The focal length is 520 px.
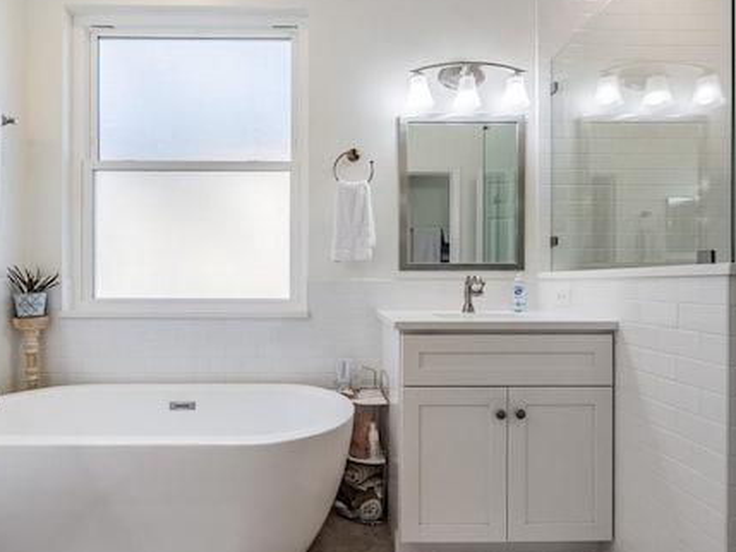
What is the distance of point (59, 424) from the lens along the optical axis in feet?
6.66

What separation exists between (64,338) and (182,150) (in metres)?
1.02

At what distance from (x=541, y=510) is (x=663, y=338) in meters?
0.71

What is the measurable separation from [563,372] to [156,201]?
6.22ft

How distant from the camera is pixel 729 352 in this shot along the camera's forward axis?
1342 millimetres

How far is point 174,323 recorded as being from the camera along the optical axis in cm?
229

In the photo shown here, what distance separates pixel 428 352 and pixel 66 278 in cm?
167

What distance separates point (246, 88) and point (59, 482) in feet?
5.99

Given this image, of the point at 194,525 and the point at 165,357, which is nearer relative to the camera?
the point at 194,525

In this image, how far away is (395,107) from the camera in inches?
93.8

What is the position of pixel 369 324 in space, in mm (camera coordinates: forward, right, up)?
(2351, 1, -223)

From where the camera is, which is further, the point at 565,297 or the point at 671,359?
the point at 565,297

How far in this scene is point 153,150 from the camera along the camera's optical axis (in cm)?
239

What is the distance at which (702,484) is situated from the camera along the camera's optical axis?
142 centimetres

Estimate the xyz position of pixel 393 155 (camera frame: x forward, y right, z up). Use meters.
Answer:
(2.38, 0.11, 0.55)

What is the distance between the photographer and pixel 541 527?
1.79 m

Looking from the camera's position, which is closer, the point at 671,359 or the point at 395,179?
the point at 671,359

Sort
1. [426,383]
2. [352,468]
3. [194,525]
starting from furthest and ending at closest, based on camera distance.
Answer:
[352,468], [426,383], [194,525]

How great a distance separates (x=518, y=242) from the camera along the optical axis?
8.01 ft

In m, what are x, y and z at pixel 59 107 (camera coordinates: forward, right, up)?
(2.26, -1.40, 0.76)

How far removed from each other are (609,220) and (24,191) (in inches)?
99.5

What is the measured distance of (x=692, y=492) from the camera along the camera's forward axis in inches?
57.4

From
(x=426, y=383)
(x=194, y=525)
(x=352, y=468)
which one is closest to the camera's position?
(x=194, y=525)
